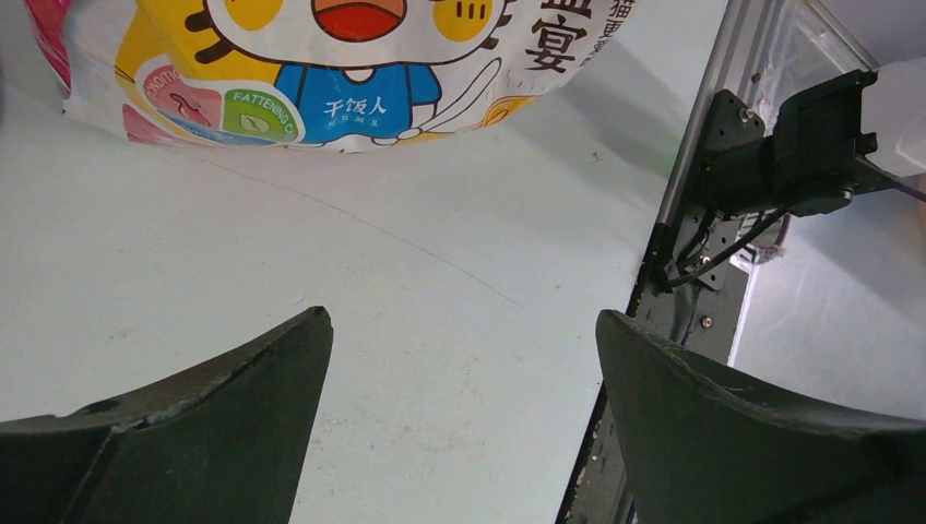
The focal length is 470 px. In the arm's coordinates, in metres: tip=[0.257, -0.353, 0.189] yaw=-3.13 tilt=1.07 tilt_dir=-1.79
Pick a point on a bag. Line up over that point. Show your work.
Bag: pixel (339, 75)
Where the gripper would land: (358, 324)
Gap right in the picture ≈ -0.037 m
Gap up in the picture ≈ 0.091 m
Picture right, in the arm's axes = (cos(yaw), sin(yaw)) = (cos(-3.13), sin(-3.13)) = (-1.000, -0.012)
Picture up, in the arm's axes = (-sin(yaw), cos(yaw)) = (0.012, -1.000)
Move = gap right · picture right + gap up · picture up = -0.037 · (-1.000, -0.012) + 0.091 · (0.012, -1.000) = (0.038, -0.091) m
Goal = tip + move = (0.257, -0.353) + (0.038, -0.091) = (0.295, -0.444) m
Distance to move = √(0.038² + (-0.091)²) = 0.099 m
Lined up already (within 0.02 m)? 0.099 ≥ 0.02, so no
